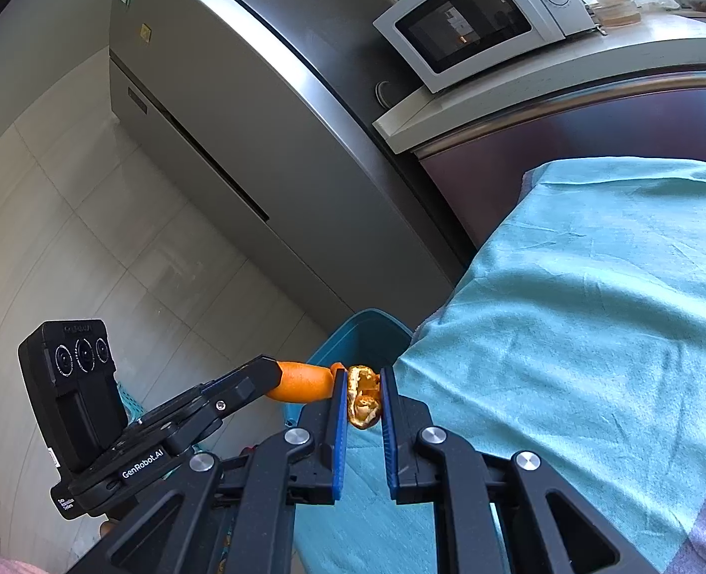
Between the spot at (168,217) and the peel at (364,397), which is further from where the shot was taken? The spot at (168,217) is farther.
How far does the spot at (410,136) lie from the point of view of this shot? Somewhere near 20.7 in.
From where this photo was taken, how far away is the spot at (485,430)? About 5.2 in.
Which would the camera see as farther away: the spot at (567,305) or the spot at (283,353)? The spot at (283,353) is further.
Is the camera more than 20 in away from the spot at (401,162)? yes
